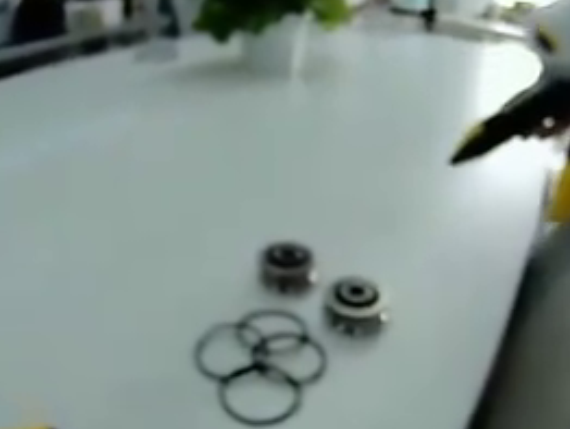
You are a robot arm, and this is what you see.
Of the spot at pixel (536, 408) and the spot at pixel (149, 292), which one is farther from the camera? In this photo, of the spot at pixel (149, 292) and the spot at pixel (536, 408), the more distant one is the spot at pixel (149, 292).
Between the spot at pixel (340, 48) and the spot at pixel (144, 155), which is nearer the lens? From the camera's viewpoint, the closer of the spot at pixel (144, 155) and the spot at pixel (340, 48) is the spot at pixel (144, 155).
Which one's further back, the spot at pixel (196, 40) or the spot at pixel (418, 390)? Comparing how far the spot at pixel (196, 40) and the spot at pixel (418, 390) are from the camera, the farther is the spot at pixel (196, 40).
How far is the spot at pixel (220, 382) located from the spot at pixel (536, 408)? The segment joining the spot at pixel (220, 382) and the spot at pixel (536, 408) has a length of 18.5 cm.
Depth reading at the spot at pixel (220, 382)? The depth of the spot at pixel (220, 382) is 24.7 cm.
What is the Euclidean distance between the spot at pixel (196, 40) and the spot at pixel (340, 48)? Measured in 3D, the distance from the spot at pixel (196, 40) to the spot at pixel (340, 48) is 47.0 cm.
